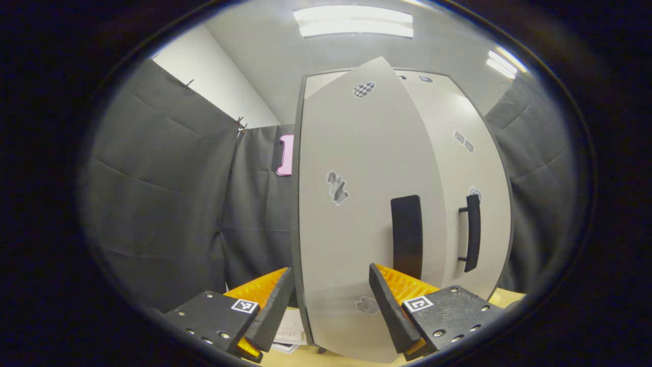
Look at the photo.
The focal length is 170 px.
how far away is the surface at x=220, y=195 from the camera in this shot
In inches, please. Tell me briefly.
Around 33.0in.

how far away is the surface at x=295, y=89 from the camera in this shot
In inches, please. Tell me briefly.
Around 80.0in.

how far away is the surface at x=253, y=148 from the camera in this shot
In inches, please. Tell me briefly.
Around 40.4in.

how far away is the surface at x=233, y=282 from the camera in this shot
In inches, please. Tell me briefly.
Around 26.6in.

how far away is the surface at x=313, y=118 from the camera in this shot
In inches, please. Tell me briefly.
Around 14.3in.

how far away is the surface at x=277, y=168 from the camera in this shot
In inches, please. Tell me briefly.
Around 37.5in.

